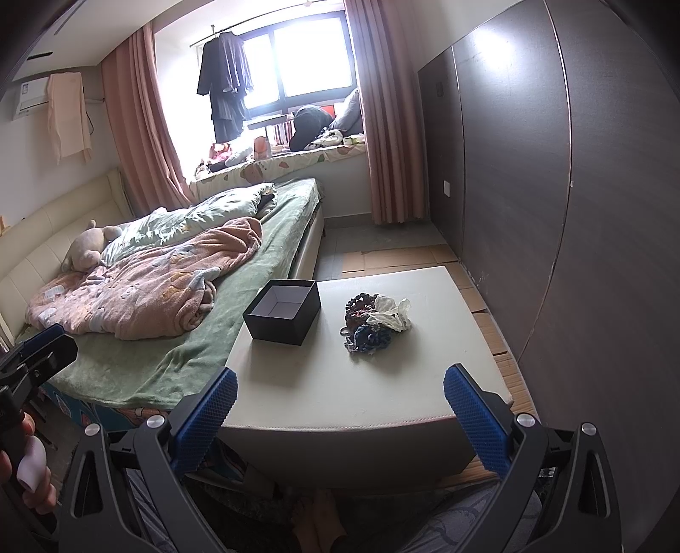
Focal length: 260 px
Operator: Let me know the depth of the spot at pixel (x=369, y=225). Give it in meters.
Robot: I'd estimate 2.040 m.
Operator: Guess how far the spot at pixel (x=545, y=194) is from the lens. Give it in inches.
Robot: It's about 21.1 in away.
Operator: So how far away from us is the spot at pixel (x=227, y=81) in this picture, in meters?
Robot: It's about 1.572 m away.
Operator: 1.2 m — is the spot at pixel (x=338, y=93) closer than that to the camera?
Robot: No
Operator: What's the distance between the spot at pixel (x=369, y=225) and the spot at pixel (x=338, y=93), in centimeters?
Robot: About 163.4 cm apart.
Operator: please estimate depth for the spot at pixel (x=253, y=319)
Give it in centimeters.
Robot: Maybe 44.4 cm.
